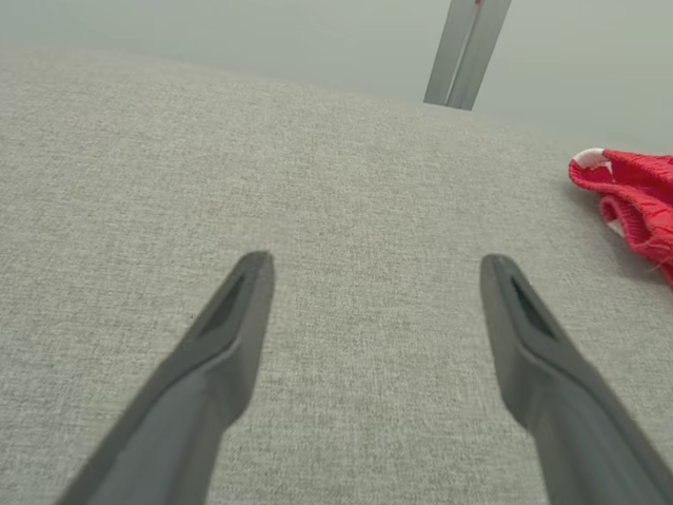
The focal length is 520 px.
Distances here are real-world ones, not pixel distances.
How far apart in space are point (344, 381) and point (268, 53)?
60.7 cm

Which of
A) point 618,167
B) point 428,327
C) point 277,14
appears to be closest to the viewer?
point 428,327

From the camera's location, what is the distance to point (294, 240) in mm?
247

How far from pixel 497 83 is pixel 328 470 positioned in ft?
2.243

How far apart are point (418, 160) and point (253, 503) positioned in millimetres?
229

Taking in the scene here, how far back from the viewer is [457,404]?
19.4 cm

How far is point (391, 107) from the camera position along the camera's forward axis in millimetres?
407

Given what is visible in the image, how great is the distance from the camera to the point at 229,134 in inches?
12.39

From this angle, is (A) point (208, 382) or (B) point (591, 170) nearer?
(A) point (208, 382)

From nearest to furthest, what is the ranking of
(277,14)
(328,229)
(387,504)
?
1. (387,504)
2. (328,229)
3. (277,14)

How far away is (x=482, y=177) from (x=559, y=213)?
0.052 metres

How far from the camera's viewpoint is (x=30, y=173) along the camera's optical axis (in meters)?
0.257

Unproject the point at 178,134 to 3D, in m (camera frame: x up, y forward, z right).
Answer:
(0.070, 0.306, -0.093)

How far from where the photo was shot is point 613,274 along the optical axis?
26.6cm

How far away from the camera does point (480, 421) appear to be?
190 mm

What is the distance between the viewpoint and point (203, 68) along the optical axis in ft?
1.302

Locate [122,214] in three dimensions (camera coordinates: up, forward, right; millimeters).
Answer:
(18, 243, -99)

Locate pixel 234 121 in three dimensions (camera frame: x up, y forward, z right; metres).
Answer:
(0.084, 0.328, -0.064)

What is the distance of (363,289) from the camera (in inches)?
9.02

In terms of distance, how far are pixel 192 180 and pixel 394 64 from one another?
0.519m

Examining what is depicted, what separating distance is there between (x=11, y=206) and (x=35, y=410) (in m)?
0.111

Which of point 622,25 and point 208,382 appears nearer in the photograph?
point 208,382

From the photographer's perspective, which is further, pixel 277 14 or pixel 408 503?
pixel 277 14
